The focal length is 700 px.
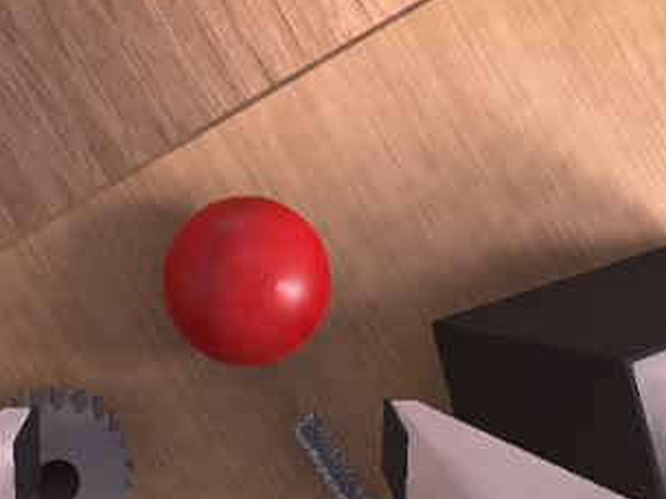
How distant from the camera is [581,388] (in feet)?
0.52

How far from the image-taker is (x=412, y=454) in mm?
135

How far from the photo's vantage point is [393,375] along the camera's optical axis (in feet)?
0.67

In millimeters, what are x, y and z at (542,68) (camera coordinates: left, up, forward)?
(-65, 58, 224)

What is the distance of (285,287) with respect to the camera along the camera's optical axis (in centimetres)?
14.9

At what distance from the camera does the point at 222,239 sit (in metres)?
0.15

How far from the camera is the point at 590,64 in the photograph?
0.23m

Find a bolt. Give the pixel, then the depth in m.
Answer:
(340, 484), 0.187 m

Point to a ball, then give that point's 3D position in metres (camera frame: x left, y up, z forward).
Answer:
(246, 281), at (0.018, -0.006, 0.146)

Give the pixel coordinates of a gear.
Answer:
(64, 497)

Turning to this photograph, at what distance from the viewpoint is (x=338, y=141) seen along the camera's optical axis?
0.20m

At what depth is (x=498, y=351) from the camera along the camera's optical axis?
18.1 centimetres
